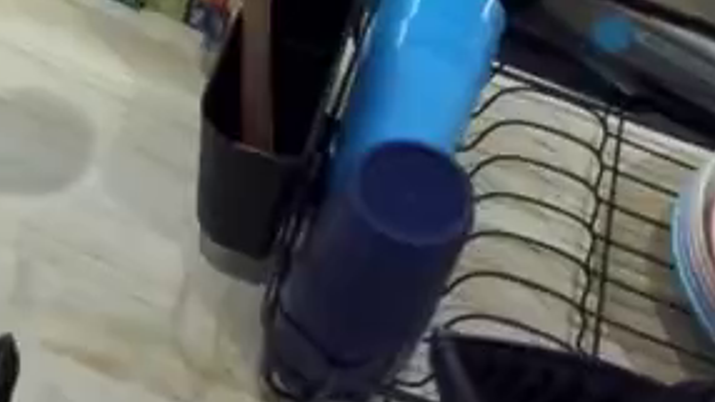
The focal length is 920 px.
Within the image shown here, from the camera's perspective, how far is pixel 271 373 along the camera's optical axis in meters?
0.474

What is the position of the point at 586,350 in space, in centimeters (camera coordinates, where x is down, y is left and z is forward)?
(8.8, -13.0, 55.3)

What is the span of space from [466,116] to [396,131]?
2.16 inches

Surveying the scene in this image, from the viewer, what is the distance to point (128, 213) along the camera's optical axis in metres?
0.510

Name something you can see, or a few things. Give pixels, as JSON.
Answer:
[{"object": "black wire rack", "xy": [576, 208]}]

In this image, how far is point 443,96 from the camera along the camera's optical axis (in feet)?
1.679

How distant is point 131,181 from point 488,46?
218 millimetres

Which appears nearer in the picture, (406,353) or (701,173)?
(406,353)

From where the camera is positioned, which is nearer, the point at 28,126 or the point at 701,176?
the point at 28,126

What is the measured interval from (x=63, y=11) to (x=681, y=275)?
1.318 feet

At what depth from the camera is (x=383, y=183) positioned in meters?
0.371

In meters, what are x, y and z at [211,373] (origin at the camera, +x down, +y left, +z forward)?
(0.091, 0.077, 0.475)

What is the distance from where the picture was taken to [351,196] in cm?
36.6

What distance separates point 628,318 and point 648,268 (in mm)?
42

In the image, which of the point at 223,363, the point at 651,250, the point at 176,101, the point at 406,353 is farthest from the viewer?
the point at 651,250

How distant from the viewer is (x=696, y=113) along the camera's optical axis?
6.163ft

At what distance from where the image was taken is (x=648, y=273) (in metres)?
0.597

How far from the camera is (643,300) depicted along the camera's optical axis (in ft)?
1.916
